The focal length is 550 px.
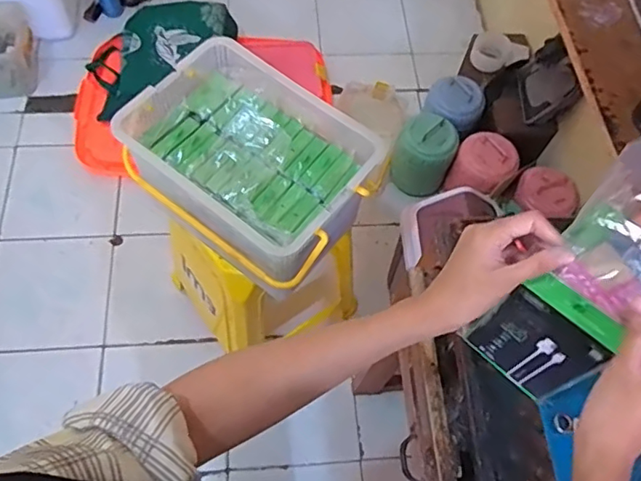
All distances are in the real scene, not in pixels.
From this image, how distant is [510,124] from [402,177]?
31.2 centimetres

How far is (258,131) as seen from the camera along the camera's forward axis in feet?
2.823

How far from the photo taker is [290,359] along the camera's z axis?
407mm

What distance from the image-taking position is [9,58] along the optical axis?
142.0 cm

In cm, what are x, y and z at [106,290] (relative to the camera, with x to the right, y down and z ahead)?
(-53.0, 12.3, 136.6)

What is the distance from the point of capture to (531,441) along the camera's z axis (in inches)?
21.17

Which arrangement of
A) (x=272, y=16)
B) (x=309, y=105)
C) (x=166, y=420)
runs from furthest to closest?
1. (x=272, y=16)
2. (x=309, y=105)
3. (x=166, y=420)

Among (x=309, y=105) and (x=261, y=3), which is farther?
(x=261, y=3)

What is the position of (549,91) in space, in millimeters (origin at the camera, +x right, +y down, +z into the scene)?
(563, -368, 1368)

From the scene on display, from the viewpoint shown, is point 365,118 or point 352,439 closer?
point 352,439

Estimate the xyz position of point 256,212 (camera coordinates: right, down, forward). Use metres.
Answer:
(-0.094, -0.041, 0.816)

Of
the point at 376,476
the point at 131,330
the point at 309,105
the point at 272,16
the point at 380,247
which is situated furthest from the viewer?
the point at 272,16

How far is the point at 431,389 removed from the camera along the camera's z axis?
1.893ft

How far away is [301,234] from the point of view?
757 mm

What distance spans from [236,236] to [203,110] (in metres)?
0.230

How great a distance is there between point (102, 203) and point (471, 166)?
940 millimetres

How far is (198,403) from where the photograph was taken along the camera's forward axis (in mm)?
371

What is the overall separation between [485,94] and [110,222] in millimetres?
1017

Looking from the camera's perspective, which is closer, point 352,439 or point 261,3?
point 352,439

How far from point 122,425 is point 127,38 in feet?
4.618

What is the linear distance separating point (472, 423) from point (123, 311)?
1.026 meters

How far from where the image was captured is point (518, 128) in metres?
1.421

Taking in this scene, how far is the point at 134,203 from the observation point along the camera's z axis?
141.4 centimetres
